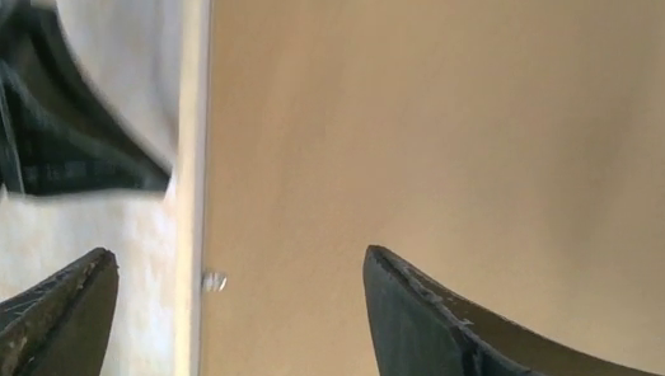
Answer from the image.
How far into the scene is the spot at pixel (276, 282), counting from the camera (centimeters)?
29.5 cm
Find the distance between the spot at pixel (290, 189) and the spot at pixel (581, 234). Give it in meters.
0.135 m
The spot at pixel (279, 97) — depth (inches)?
11.3 in
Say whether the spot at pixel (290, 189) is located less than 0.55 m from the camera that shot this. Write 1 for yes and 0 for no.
1
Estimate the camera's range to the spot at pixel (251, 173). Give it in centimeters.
30.2 cm
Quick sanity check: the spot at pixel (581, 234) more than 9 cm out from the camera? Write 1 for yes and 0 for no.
1
